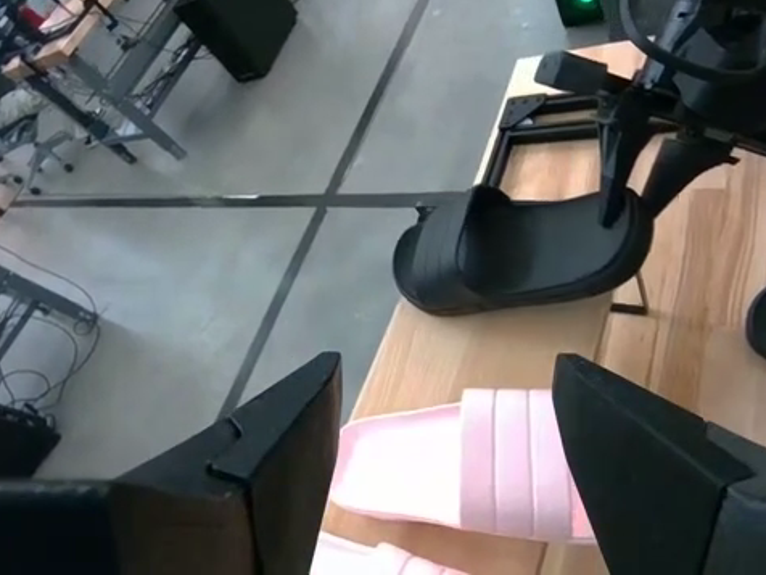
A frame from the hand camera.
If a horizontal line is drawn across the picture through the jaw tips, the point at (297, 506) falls below it.
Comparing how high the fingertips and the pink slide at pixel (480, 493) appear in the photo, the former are higher.
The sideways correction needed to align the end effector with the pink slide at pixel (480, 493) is 3 cm to the right.
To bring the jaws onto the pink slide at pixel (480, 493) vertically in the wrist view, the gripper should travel 18 cm down.
